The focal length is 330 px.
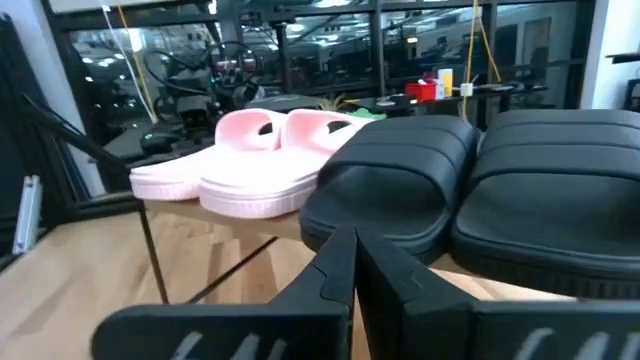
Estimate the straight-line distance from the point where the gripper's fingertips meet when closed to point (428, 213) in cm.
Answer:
6.0

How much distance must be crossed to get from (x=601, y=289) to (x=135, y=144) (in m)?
1.285

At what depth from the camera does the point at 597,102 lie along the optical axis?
13.724 ft

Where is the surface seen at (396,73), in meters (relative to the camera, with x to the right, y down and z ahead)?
(0.810, -1.246, 3.791)

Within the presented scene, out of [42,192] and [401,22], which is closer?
[42,192]

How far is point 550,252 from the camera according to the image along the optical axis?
116 millimetres

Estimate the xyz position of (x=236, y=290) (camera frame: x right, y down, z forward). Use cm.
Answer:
(-11.5, 14.0, 41.4)

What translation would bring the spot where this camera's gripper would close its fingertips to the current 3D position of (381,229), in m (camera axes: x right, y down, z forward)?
(0.015, 0.004, 0.041)

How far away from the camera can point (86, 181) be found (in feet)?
2.386

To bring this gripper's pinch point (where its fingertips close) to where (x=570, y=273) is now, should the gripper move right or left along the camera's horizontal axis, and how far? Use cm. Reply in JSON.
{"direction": "right", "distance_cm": 7.5}

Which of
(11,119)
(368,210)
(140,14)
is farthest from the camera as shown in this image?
(140,14)

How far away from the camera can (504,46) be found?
3.824 m

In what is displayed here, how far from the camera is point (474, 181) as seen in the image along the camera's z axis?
0.164 meters

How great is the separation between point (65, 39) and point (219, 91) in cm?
355.6

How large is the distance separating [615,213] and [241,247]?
47.6 centimetres

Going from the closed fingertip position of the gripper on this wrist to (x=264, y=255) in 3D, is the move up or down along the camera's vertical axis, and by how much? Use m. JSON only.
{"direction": "down", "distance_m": 0.094}

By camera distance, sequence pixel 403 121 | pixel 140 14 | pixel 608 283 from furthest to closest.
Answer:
pixel 140 14
pixel 403 121
pixel 608 283

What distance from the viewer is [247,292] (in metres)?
0.408

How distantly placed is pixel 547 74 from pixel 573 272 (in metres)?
4.869

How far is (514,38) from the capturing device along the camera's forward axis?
381.3cm

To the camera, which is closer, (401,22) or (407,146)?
(407,146)

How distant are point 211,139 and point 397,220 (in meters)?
0.461

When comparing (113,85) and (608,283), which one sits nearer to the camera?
(608,283)

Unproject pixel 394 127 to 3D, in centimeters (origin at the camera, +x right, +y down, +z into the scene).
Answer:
(4.6, -3.6, 22.2)

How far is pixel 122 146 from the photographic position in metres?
1.117

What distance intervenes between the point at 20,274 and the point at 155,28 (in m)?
3.252

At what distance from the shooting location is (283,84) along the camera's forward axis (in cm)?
168.1
